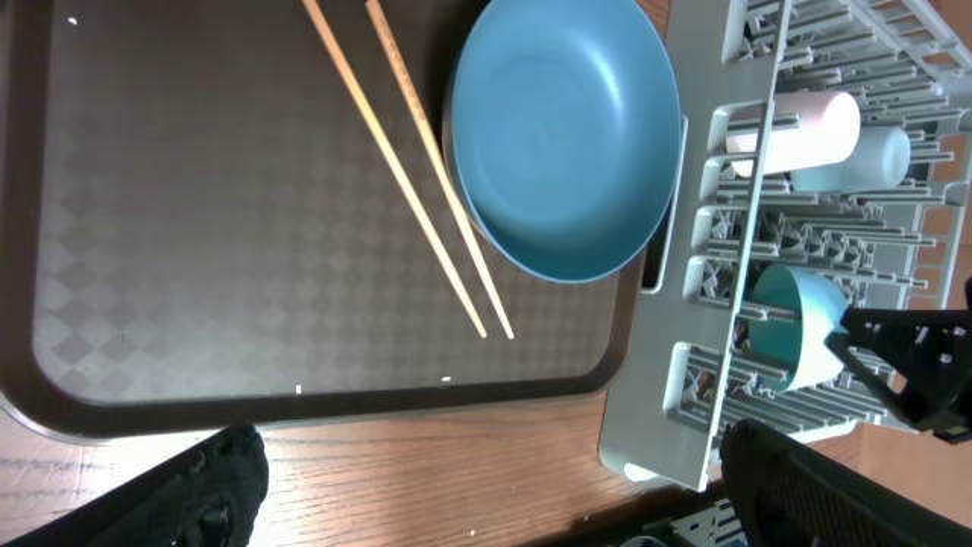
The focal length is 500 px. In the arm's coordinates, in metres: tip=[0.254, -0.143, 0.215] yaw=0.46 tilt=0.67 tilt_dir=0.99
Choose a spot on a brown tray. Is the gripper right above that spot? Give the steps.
Brown tray: pixel (224, 278)
Spot straight below the gripper: (264, 287)
Gap right in the image ≈ -0.020 m
Gap up in the image ≈ 0.007 m
Image right, in the arm's axes = (cos(yaw), sin(yaw)) = (cos(0.46), sin(0.46)) = (0.896, 0.444)
Image up, in the arm's axes = (-sin(yaw), cos(yaw)) = (-0.444, 0.896)
Move = gap right * image right + gap up * image up = -0.020 * (0.896, 0.444) + 0.007 * (-0.444, 0.896) = (-0.021, -0.003) m
Goal = tip + move = (0.254, -0.143) + (-0.021, -0.003) = (0.233, -0.146) m
Length of the move = sqrt((-0.021)^2 + (-0.003)^2) = 0.021 m
Lined up (within 0.02 m)? 0.021 >= 0.02, so no
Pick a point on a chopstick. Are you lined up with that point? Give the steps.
Chopstick: pixel (362, 105)
Spot straight below the gripper: (264, 287)
Gap right in the image ≈ 0.059 m
Gap up in the image ≈ 0.106 m
Image right, in the arm's axes = (cos(yaw), sin(yaw)) = (cos(0.46), sin(0.46)) = (0.896, 0.444)
Image up, in the arm's axes = (-sin(yaw), cos(yaw)) = (-0.444, 0.896)
Move = gap right * image right + gap up * image up = 0.059 * (0.896, 0.444) + 0.106 * (-0.444, 0.896) = (0.006, 0.121) m
Goal = tip + move = (0.254, -0.143) + (0.006, 0.121) = (0.260, -0.022) m
Length of the move = sqrt(0.006^2 + 0.121^2) = 0.121 m
Lined up (within 0.02 m)? 0.121 >= 0.02, so no
